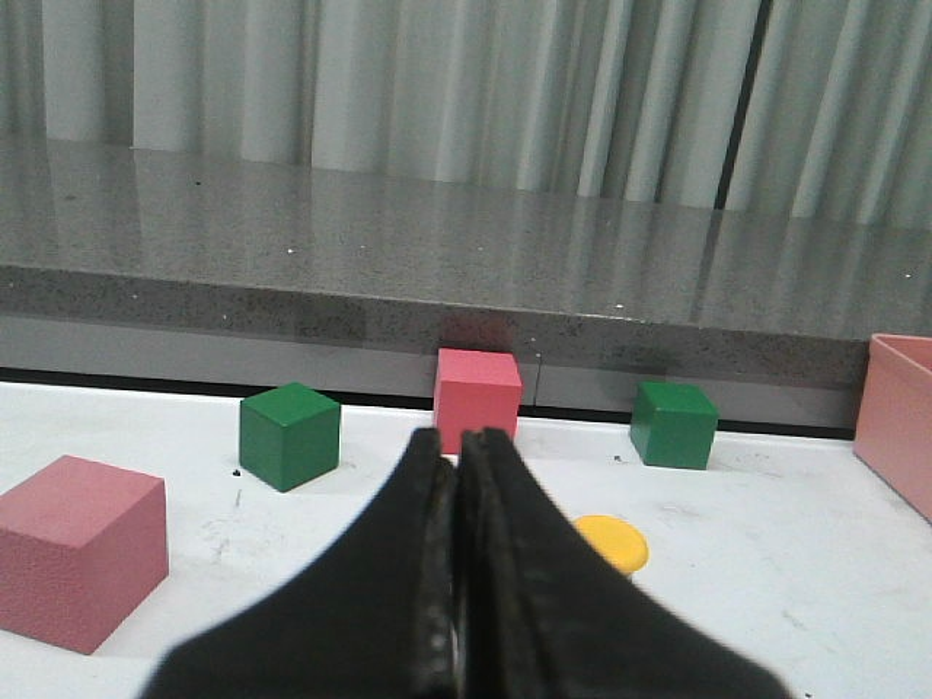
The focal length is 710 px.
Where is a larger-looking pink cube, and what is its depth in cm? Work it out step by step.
Pixel: (77, 548)
Edge pixels: (84, 459), (84, 653)
Size in the image = 653 - 459 = 194 px
Physical size: about 9.2 cm
Distance from the camera = focal length * physical size / size in the image = 710 * 9.2 / 194 = 33.7 cm
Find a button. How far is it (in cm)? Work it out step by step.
Pixel: (612, 542)
Edge pixels: (592, 515), (644, 566)
Size in the image = sqrt((644 - 592)^2 + (566 - 515)^2) = 73 px
Physical size: about 3.3 cm
Distance from the camera = focal length * physical size / size in the image = 710 * 3.3 / 73 = 32.1 cm
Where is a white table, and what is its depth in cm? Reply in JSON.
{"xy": [759, 581], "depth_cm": 42.6}
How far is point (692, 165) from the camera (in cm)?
116.1
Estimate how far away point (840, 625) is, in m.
0.396
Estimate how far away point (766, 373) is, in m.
0.593
